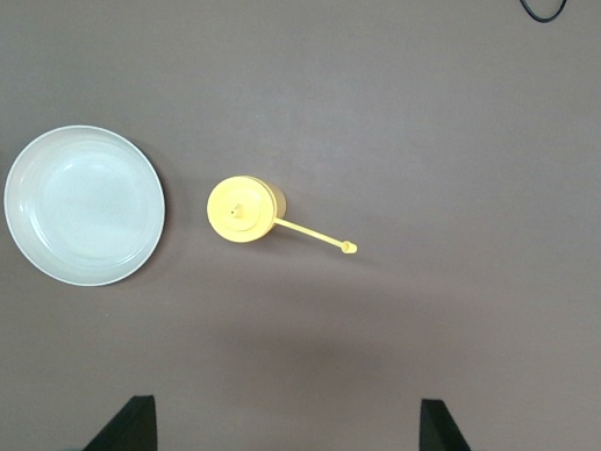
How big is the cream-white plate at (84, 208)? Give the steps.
Physical size ~ 19.8 cm
Edges: (84, 126), (84, 285)
Size in the image = 285 - 126 = 159 px
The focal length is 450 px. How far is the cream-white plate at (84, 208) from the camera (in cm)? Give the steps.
Distance from the camera = focal length * physical size / size in the image = 450 * 19.8 / 159 = 56.0 cm
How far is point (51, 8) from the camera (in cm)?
54.9
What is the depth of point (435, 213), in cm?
58.1
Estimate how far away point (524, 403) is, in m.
0.61
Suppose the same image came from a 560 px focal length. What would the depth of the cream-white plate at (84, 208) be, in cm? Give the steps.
Distance from the camera = focal length * physical size / size in the image = 560 * 19.8 / 159 = 69.7 cm
